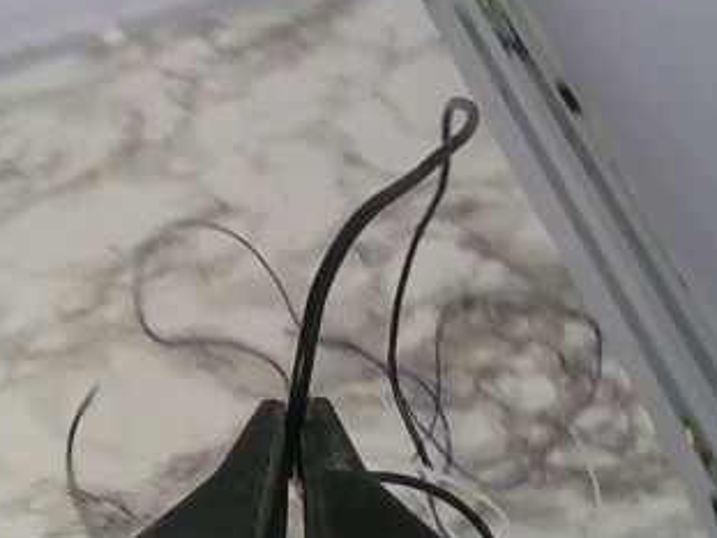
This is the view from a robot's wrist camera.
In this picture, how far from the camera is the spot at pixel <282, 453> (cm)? ~11.7 centimetres
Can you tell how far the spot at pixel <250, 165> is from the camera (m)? ~0.586 metres
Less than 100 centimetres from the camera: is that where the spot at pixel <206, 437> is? yes
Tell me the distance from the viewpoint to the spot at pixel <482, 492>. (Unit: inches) ~18.0 inches
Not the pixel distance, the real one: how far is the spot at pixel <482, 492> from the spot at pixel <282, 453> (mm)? ~358 millimetres
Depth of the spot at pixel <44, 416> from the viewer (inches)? ~19.4 inches
